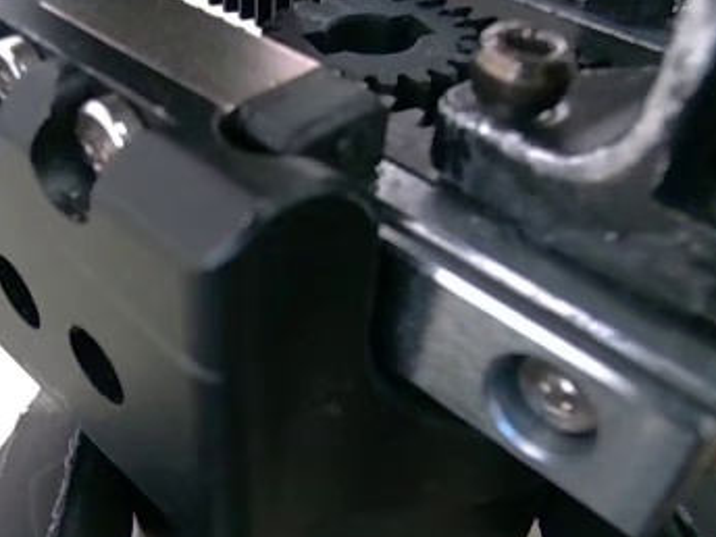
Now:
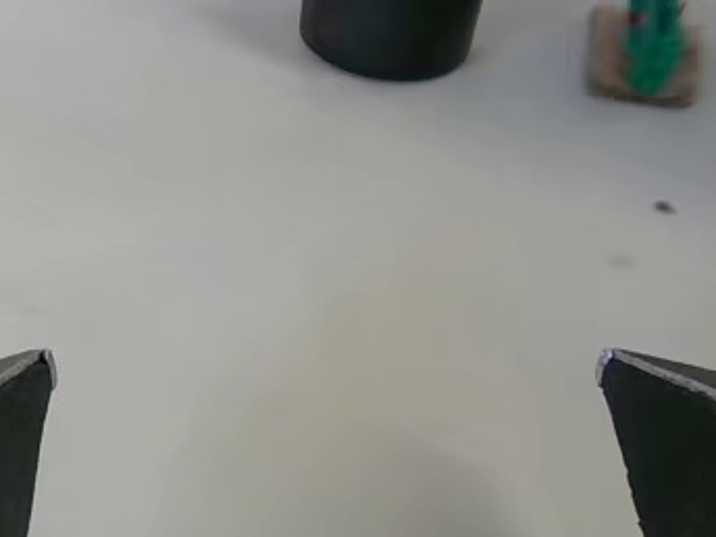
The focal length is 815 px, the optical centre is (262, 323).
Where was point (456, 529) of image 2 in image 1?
out of view
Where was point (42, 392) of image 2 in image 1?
on the gripper
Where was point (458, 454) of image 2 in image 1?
out of view
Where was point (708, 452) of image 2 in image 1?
on the gripper
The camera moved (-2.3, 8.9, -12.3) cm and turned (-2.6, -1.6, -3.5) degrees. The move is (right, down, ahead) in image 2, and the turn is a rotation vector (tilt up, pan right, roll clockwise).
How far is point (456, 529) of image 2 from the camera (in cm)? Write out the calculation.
Match in image 1: out of view, so can't triangulate
Estimated depth ~ 12.3 cm
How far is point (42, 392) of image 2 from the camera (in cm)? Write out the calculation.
Match in image 1: it moves with the camera, so can't triangulate
Estimated depth ~ 9.6 cm
